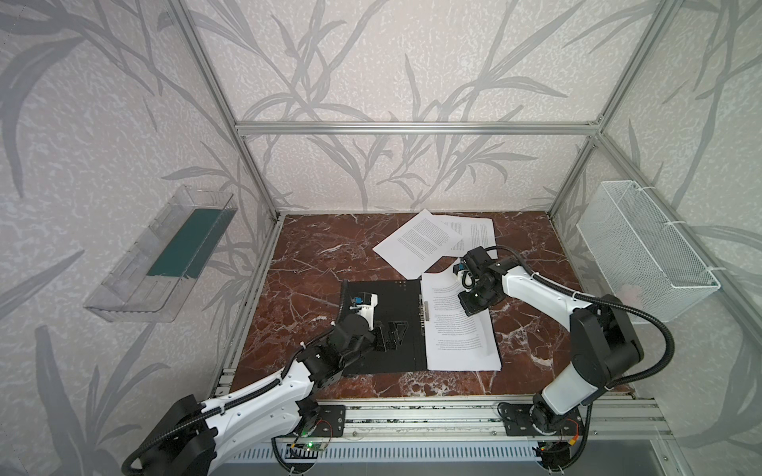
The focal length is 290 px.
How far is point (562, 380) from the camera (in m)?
0.58
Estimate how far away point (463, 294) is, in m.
0.82
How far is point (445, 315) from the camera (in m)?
0.94
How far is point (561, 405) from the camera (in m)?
0.62
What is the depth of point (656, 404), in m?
0.79
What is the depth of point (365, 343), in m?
0.70
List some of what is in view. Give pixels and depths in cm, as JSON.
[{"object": "printed sheet under pile", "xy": [417, 246], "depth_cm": 112.4}]
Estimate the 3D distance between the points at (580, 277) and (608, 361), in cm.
72.1
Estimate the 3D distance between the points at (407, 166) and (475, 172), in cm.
26.6
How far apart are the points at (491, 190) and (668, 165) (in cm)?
54.8
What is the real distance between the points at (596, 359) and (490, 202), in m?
0.87
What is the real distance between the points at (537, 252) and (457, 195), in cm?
38.6
